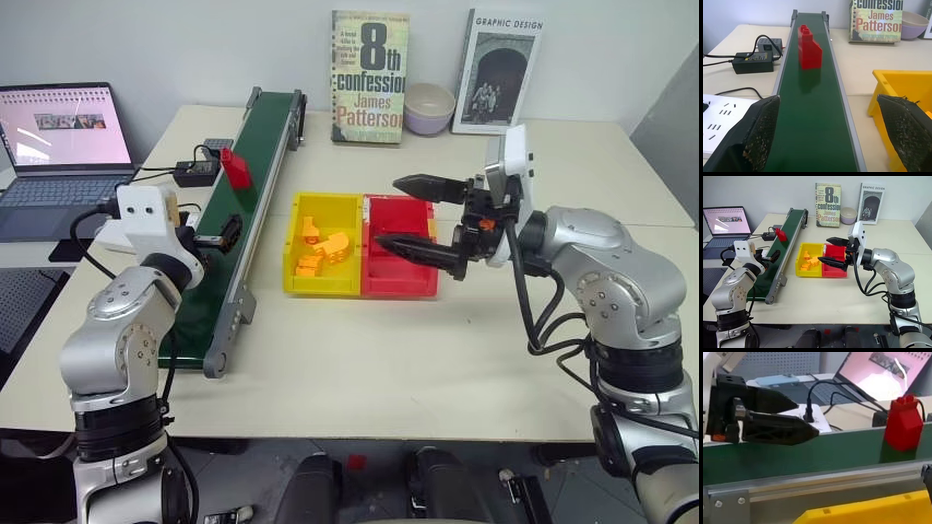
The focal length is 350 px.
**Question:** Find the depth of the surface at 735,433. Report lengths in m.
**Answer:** 0.316

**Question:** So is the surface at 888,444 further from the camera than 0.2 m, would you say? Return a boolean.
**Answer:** true

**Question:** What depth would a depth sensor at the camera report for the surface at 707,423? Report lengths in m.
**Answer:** 0.301

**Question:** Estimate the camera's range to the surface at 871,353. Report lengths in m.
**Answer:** 1.162

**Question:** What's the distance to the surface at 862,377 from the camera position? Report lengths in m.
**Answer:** 1.160

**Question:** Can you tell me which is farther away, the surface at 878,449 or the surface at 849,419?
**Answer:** surface at 849,419

